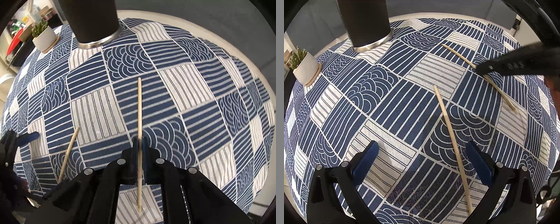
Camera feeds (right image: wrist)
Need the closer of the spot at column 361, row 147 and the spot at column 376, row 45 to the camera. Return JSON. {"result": "spot at column 361, row 147"}
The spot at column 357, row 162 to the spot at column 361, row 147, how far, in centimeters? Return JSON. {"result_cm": 4.6}
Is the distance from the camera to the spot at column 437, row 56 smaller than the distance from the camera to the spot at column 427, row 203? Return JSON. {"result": false}
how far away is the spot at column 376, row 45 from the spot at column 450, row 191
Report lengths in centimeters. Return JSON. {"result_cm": 28.7}
